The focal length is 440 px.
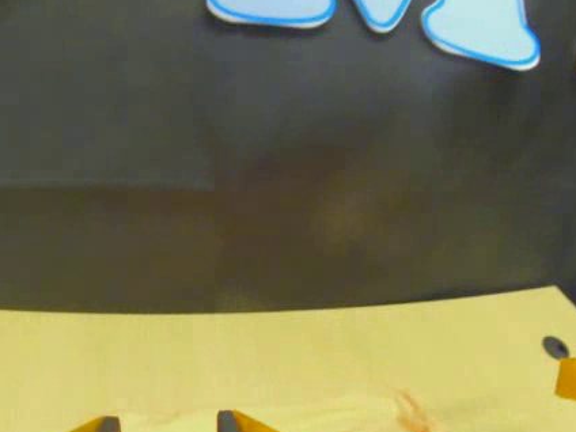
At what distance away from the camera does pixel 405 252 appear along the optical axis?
0.593m

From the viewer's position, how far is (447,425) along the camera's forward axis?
0.424 meters

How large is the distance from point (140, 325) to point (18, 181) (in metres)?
0.245

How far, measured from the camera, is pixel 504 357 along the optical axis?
21.38 inches

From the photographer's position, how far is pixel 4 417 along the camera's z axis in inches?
12.41

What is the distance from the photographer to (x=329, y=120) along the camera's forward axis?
1.548ft

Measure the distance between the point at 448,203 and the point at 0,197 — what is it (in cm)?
56.3

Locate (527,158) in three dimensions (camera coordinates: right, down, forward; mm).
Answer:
(373, -99, 587)

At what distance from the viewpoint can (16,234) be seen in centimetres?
42.1

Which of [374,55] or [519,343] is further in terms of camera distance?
[519,343]

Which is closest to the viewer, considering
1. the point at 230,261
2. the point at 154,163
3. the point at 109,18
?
the point at 109,18

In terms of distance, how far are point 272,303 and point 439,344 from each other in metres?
0.244

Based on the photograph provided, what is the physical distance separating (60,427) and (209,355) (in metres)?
0.195

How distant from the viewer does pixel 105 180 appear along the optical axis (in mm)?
427

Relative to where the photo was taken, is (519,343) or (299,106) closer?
(299,106)

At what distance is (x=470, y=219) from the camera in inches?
23.72

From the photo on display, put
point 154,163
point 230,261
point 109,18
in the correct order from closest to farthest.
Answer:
1. point 109,18
2. point 154,163
3. point 230,261

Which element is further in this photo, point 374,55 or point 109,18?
point 374,55

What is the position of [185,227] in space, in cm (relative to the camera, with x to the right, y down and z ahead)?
(-11.5, 1.5, 48.0)

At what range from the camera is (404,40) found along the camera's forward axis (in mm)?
458

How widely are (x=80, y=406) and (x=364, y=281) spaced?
0.405 meters

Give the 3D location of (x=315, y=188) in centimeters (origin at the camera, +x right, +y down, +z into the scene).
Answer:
(3.3, -3.6, 50.4)

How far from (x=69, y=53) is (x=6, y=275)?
0.309 metres
